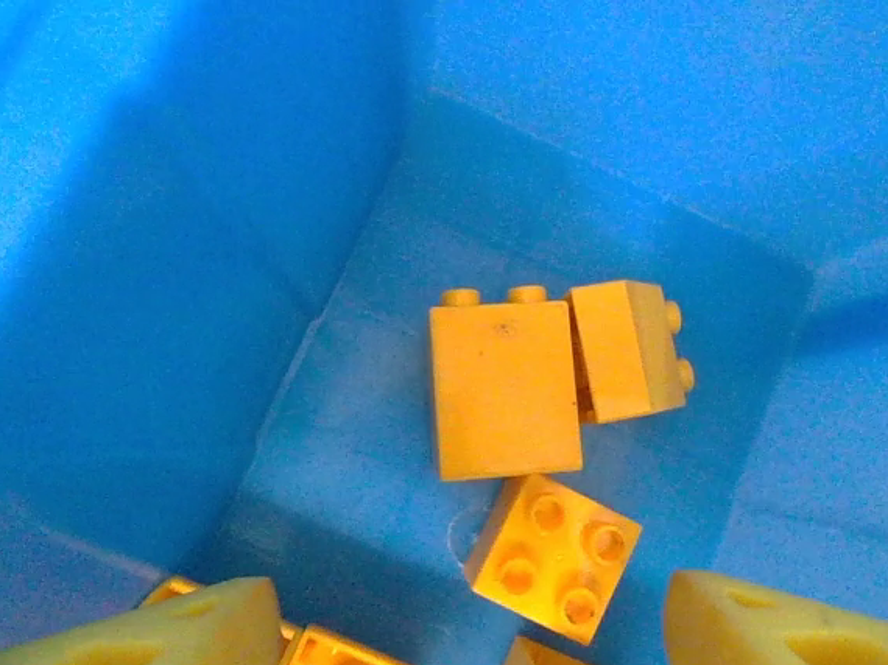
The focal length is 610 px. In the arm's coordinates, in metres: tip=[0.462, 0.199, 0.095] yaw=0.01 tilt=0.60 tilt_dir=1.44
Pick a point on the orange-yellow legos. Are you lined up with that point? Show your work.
Orange-yellow legos: at (536, 446)
Spot straight below the gripper: (446, 548)
Offset right in the picture ≈ 0.018 m
Offset up in the picture ≈ 0.025 m
Picture right, in the arm's axes = (cos(yaw), sin(yaw)) = (cos(0.01), sin(0.01)) = (1.000, 0.010)
Picture up, in the arm's axes = (-sin(yaw), cos(yaw)) = (-0.010, 1.000)
Move = offset right × picture right + offset up × picture up = 0.018 × (1.000, 0.010) + 0.025 × (-0.010, 1.000) = (0.018, 0.025) m
Goal = tip + move = (0.462, 0.199) + (0.018, 0.025) = (0.480, 0.224) m
Length of the move = √(0.018² + 0.025²) = 0.031 m
Lined up (within 0.02 m)? 0.031 ≥ 0.02, so no
